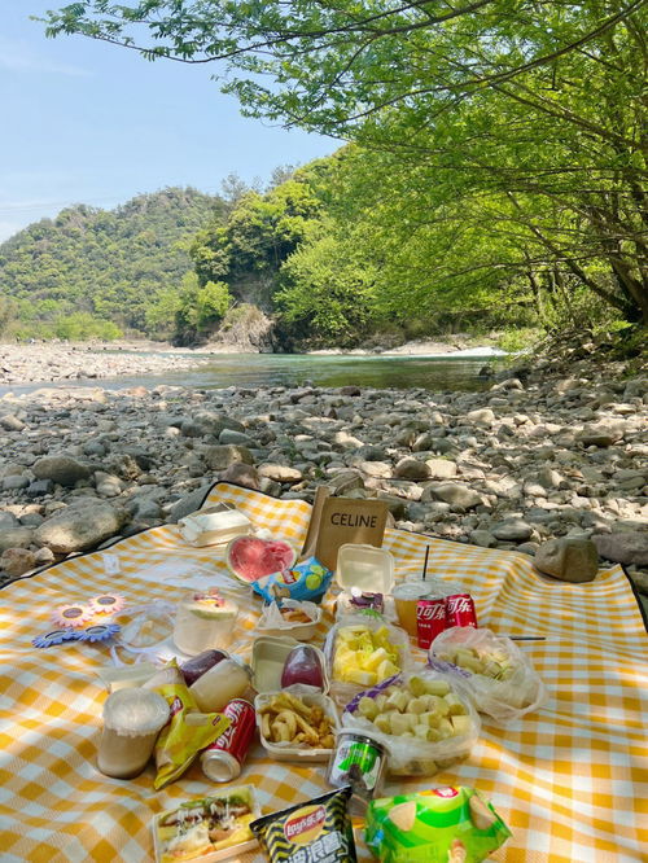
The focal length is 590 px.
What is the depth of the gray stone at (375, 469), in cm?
477.3
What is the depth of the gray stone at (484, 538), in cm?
331.6
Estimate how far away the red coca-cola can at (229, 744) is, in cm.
145.4
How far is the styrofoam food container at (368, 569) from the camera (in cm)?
249.6
